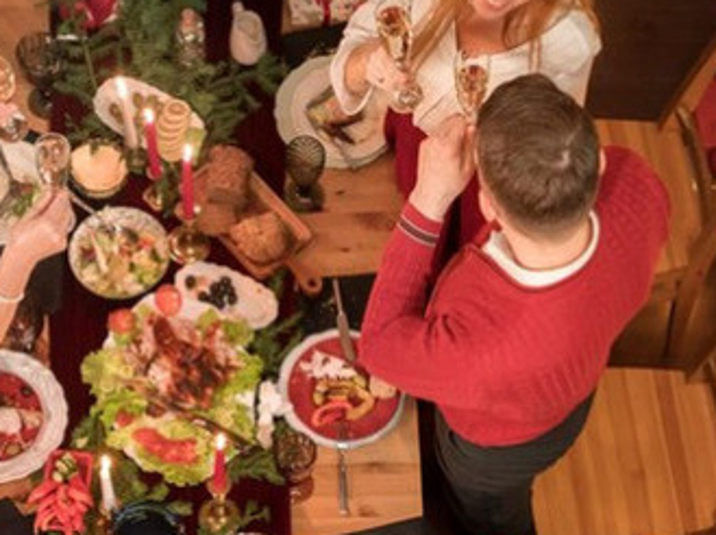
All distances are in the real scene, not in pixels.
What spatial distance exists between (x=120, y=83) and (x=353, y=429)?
35.6 inches

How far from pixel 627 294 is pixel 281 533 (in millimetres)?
813

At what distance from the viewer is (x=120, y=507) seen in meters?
2.68

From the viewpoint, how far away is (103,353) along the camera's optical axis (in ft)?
9.35

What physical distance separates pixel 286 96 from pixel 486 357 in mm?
957

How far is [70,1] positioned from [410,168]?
2.90 feet

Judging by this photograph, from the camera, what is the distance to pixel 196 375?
283cm

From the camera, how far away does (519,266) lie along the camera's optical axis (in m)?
2.45

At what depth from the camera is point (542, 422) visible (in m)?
2.76

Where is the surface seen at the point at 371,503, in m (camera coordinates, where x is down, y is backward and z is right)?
(0.47, -2.80, 0.03)

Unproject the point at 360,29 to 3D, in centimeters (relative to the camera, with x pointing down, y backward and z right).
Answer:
(-51, -301, 0)

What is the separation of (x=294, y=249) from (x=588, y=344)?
0.72 meters

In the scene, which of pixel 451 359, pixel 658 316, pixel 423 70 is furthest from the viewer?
pixel 658 316

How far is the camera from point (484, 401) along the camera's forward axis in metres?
2.64

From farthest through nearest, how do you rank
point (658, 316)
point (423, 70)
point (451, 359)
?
point (658, 316), point (423, 70), point (451, 359)

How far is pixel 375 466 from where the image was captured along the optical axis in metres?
2.84

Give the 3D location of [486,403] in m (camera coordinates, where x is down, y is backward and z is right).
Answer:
(0.26, -2.65, 0.24)

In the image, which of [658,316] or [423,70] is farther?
[658,316]

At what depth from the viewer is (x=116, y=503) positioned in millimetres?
2701

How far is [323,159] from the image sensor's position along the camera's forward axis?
3.04 m

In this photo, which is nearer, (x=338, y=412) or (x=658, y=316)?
(x=338, y=412)

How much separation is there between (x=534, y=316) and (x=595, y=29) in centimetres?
81
